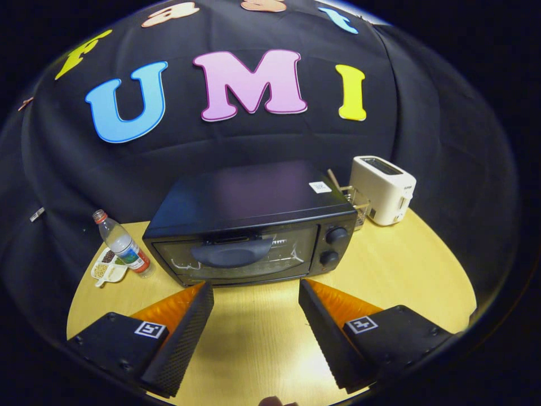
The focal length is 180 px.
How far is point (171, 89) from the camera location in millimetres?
442

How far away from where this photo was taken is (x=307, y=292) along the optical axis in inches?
4.84

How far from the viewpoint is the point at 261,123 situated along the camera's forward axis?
0.605 m

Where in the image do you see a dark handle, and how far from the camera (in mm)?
(233, 252), 222 mm

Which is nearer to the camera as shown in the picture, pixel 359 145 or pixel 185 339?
pixel 185 339

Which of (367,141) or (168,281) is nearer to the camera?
(168,281)

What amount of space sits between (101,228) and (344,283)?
50.7 cm

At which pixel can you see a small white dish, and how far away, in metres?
[108,270], 0.320 metres

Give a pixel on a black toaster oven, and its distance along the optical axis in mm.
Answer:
(250, 223), 226 mm

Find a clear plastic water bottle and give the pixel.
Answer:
(123, 245)

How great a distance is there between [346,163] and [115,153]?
982mm

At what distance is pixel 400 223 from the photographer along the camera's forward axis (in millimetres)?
458

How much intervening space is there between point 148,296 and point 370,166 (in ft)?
2.213

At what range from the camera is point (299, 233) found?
0.241 meters

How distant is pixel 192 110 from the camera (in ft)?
1.680

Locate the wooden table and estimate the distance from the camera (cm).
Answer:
(397, 282), 29.3 cm

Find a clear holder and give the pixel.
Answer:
(357,203)

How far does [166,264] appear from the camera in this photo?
0.792 feet

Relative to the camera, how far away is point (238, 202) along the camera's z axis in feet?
0.888

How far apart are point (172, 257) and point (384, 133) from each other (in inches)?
40.35

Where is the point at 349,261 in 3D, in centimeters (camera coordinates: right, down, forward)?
(17.8, 14.5, 36.4)

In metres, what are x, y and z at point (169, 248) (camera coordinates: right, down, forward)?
(-0.139, 0.072, 0.221)
